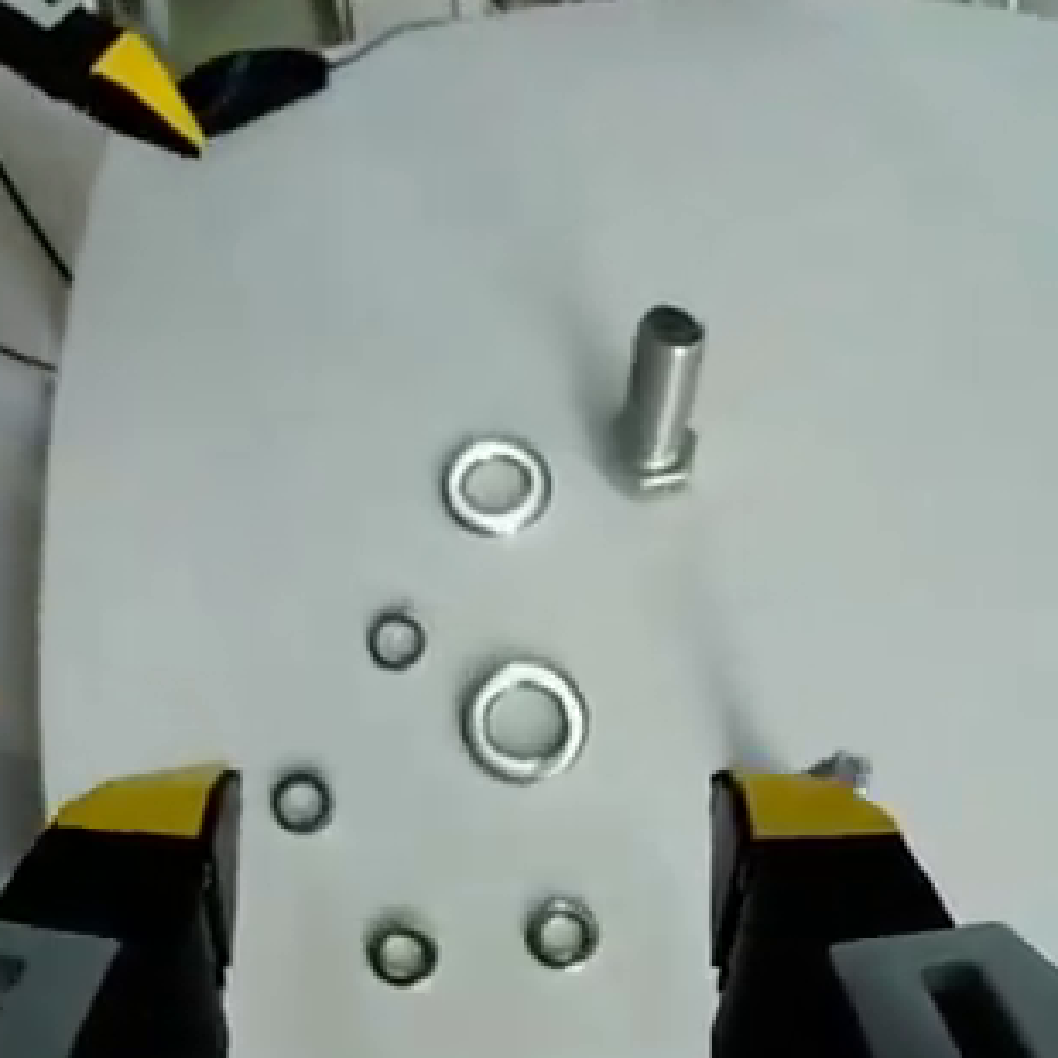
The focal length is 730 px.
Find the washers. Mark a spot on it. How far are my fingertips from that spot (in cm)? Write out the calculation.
Where the fingertips would meet: pixel (460, 794), depth ≈ 12.5 cm
Washers: pixel (525, 720), depth ≈ 19.6 cm
Forward = object depth − fingertip depth = 19.6 − 12.5 = 7.1 cm
Right of the fingertips ≈ 2.0 cm
Down from the fingertips ≈ 1.1 cm
Straight-line distance = √(forward² + right² + down²) = √(7.1² + 2.0² + 1.1²) = 7.5 cm
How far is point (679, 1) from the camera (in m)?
0.45
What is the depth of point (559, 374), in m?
0.26
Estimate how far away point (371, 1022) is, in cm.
15.2
